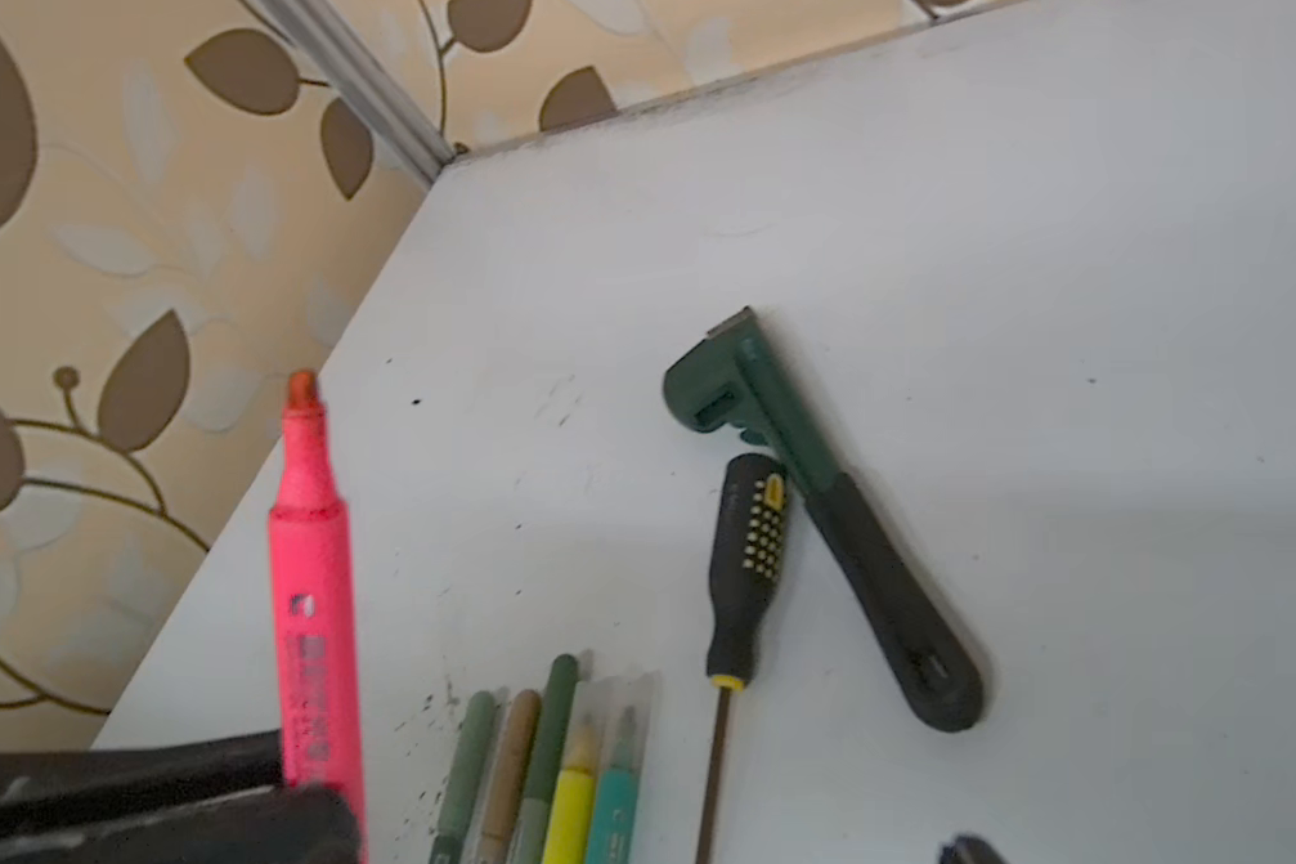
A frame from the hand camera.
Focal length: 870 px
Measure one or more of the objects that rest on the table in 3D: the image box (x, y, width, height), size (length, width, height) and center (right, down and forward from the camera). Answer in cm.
green peeler: [663, 308, 323, 423], [20.4, 5.4, 2.2], [6.7, 3.0, 36.5] cm

